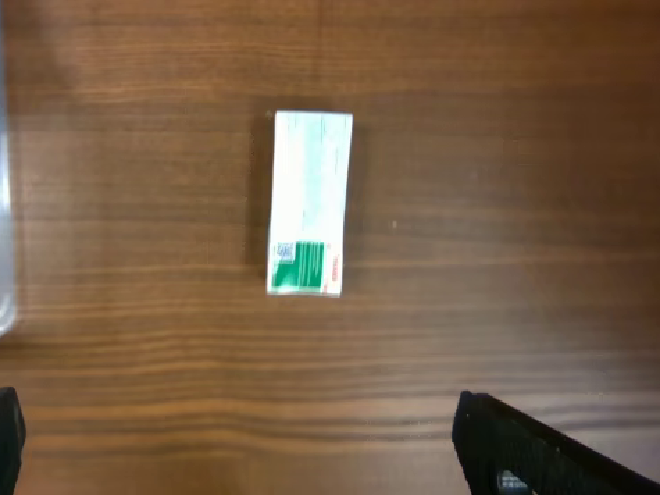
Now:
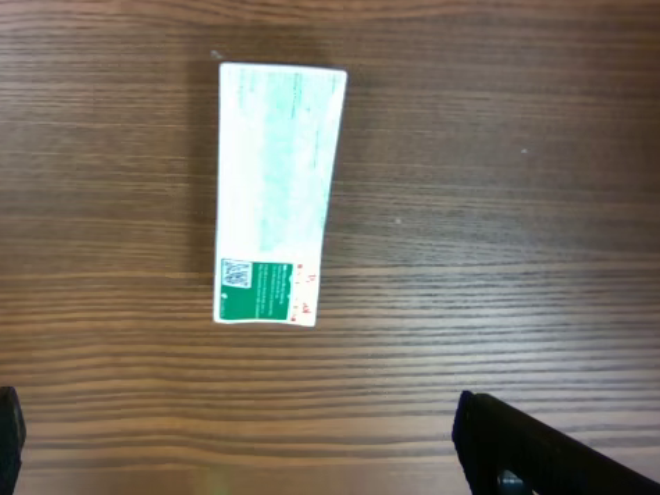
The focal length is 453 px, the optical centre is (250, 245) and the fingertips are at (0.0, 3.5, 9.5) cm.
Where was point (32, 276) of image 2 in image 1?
[129, 268]
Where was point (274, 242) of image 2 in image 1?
[311, 226]
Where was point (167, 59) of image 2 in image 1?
[238, 116]
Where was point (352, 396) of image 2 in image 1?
[372, 377]
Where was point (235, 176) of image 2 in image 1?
[283, 181]
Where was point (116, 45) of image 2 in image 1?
[206, 108]
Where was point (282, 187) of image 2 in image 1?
[315, 188]
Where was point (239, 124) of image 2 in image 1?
[287, 147]
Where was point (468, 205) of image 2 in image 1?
[443, 212]
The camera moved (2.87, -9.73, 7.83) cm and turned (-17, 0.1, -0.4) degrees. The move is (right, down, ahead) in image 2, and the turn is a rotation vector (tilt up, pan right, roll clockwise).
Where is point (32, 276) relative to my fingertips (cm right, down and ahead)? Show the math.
Same point in image 1: (129, 268)
Lens distortion: small
With the camera's turn undone = (129, 268) rotated by (17, -0.1, 0.4) degrees = (125, 130)
Shift in y = 130 − 276 = -146 px
Pixels from centre = 130 − 245 = -115 px
Depth = (focal length × move down − pixels from centre × move ahead) / shift = (453 × (-9.73) − (-115) × 7.83) / (-146) = (-4407.69 − (-900.45)) / (-146) = -3507.24 / (-146) = 24.0 cm
Right of the camera = (x − centre x) × depth / focal length = (32 − 250) × 24.0 / 453 = -11.5 cm
Down from the camera = (y − centre y) × depth / focal length = (276 − 245) × 24.0 / 453 = 1.6 cm
From the fingertips = (right, down, depth) − fingertips = (-11.5, 1.6, 24.0) − (0.0, 3.5, 9.5) = (-11.5, -1.9, 14.5) cm
Between the fingers? no
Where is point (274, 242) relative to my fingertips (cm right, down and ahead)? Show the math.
Same point in image 1: (311, 226)
Lens distortion: small
With the camera's turn undone = (311, 226) rotated by (17, -0.1, 0.4) degrees = (314, 86)
Shift in y = 86 − 242 = -156 px
Pixels from centre = 86 − 245 = -159 px
Depth = (focal length × move down − pixels from centre × move ahead) / shift = (453 × (-9.73) − (-159) × 7.83) / (-156) = (-4407.69 − (-1244.97)) / (-156) = -3162.72 / (-156) = 20.3 cm
Right of the camera = (x − centre x) × depth / focal length = (274 − 250) × 20.3 / 453 = 1.1 cm
Down from the camera = (y − centre y) × depth / focal length = (242 − 245) × 20.3 / 453 = -0.1 cm
From the fingertips = (right, down, depth) − fingertips = (1.1, -0.1, 20.3) − (0.0, 3.5, 9.5) = (1.1, -3.6, 10.8) cm
Between the fingers? no
